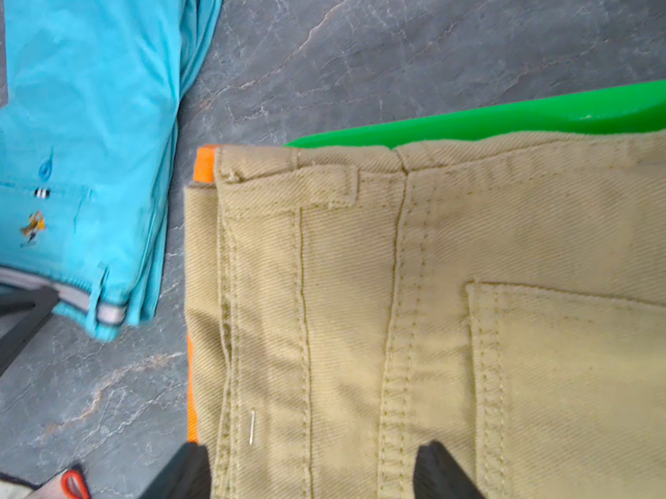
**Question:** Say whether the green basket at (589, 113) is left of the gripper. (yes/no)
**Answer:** No.

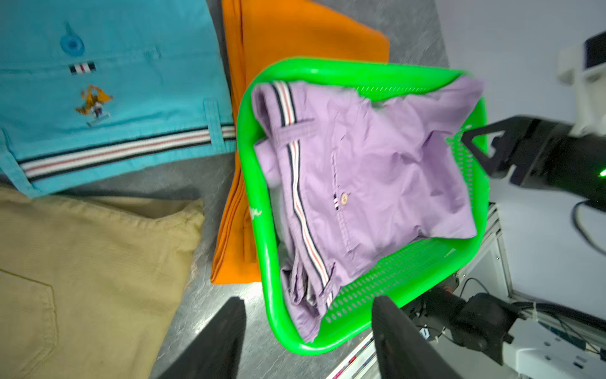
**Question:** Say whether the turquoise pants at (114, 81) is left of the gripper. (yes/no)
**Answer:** Yes.

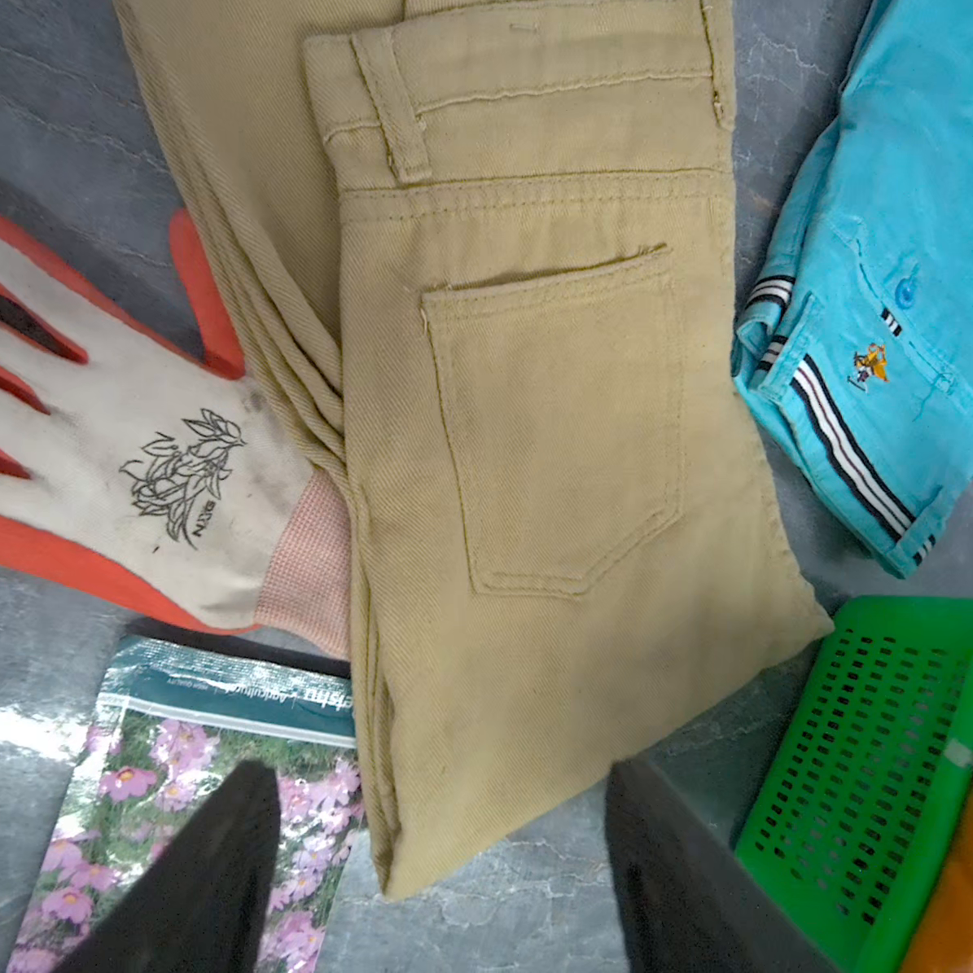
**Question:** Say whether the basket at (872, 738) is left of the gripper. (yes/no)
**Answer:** No.

